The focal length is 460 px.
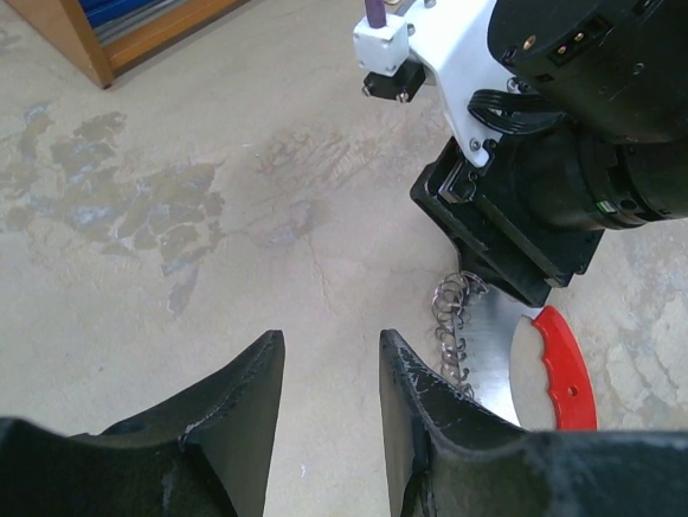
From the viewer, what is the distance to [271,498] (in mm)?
261

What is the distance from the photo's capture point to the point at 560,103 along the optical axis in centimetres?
14.2

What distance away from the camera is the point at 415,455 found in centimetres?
6.8

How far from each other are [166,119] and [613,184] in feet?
1.031

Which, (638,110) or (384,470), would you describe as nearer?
(638,110)

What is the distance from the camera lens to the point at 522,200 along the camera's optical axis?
21.9 centimetres

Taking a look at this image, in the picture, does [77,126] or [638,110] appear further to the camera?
[77,126]

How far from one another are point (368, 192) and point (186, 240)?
136 mm

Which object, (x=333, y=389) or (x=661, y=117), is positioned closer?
(x=661, y=117)

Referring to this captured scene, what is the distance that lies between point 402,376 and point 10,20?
0.460 meters

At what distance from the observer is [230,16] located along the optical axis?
411 millimetres

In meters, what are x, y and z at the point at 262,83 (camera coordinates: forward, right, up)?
(0.383, -0.067, 0.144)

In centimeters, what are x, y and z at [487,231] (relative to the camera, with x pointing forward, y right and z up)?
(23.4, 7.3, 1.4)

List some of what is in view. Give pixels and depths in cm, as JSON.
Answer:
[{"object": "fob", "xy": [560, 372], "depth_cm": 30.3}]

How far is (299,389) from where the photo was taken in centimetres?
28.7

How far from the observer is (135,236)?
1.043ft

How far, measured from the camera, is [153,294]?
30.2 cm

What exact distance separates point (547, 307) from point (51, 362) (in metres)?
0.325
